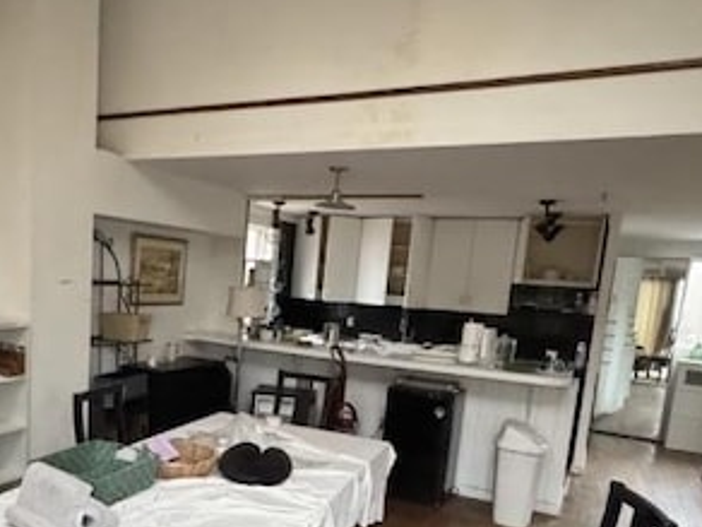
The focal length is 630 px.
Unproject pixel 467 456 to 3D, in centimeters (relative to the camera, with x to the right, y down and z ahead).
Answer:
(83, 144, 473)

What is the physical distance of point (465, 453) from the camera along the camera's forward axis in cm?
474

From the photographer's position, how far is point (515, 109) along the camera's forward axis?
302 centimetres

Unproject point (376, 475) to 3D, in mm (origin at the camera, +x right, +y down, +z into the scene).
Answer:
(100, 938, 2730)

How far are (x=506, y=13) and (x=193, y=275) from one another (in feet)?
9.93

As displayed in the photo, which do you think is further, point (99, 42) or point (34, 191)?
point (99, 42)

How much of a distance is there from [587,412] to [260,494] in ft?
14.7

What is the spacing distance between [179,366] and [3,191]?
1.75 meters

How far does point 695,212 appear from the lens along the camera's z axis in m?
5.35

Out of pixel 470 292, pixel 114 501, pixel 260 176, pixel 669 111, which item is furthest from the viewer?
pixel 470 292

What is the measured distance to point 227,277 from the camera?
5.52 meters

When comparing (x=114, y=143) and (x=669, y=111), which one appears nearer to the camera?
(x=669, y=111)

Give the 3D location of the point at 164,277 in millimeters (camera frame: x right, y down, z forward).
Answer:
(-1446, 118, 4711)

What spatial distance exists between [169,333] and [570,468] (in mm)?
3602

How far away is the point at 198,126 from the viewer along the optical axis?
361 centimetres

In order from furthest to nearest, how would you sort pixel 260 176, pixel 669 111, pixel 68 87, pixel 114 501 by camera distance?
1. pixel 260 176
2. pixel 68 87
3. pixel 669 111
4. pixel 114 501

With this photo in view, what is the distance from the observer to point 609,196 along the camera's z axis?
467 centimetres

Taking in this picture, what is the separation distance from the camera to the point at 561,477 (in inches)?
184

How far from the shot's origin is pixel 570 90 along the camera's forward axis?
9.67 ft

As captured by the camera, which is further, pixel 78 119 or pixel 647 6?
pixel 78 119

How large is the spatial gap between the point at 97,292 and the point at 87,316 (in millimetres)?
622

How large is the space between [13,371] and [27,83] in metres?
1.52

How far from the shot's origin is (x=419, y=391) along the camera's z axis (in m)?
4.48
